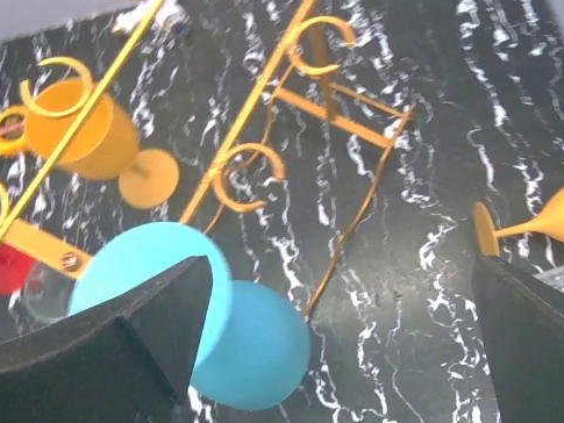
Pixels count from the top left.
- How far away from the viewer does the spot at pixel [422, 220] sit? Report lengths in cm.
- roughly 55.6 centimetres
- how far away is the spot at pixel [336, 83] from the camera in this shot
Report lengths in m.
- roughly 0.624 metres
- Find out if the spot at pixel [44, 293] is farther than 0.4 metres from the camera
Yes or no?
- yes
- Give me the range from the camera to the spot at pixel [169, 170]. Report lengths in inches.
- roughly 24.8 inches
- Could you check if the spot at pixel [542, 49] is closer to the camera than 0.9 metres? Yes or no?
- yes
